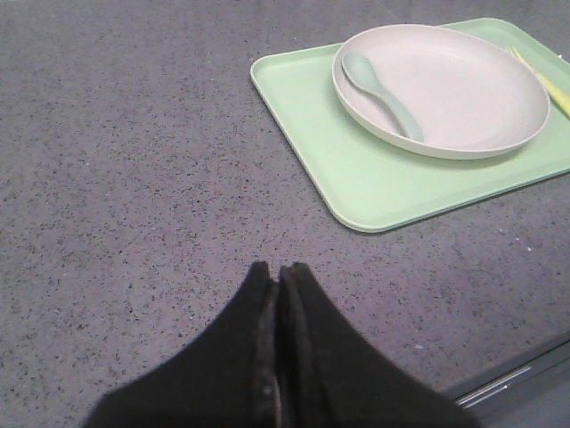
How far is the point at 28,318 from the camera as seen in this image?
0.973ft

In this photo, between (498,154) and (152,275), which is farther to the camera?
(498,154)

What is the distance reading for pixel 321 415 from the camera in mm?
65

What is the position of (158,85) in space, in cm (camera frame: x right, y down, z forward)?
(-13.8, -11.9, 47.8)

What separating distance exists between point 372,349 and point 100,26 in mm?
589

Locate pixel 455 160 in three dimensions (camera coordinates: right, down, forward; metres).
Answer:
(0.162, -0.032, 0.418)

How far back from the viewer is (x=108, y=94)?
0.463m

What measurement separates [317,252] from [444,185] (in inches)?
5.54

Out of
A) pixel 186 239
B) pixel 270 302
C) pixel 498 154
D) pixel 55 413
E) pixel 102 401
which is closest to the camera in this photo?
pixel 102 401

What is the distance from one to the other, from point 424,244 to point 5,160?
1.212 feet

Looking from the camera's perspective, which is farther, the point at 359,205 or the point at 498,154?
the point at 498,154

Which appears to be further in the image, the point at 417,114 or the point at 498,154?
the point at 417,114

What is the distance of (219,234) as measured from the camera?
35.0 centimetres

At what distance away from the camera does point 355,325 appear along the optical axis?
1.006ft

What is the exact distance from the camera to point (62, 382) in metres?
0.271

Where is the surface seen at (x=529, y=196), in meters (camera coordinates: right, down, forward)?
(0.219, 0.002, 0.395)

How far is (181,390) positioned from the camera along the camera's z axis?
62 mm

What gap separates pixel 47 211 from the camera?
357 millimetres

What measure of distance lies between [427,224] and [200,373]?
328 millimetres

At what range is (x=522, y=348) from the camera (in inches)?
11.84

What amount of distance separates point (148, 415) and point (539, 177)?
16.77 inches

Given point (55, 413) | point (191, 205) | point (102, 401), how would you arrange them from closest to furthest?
point (102, 401) < point (55, 413) < point (191, 205)

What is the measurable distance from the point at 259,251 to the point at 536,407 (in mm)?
209
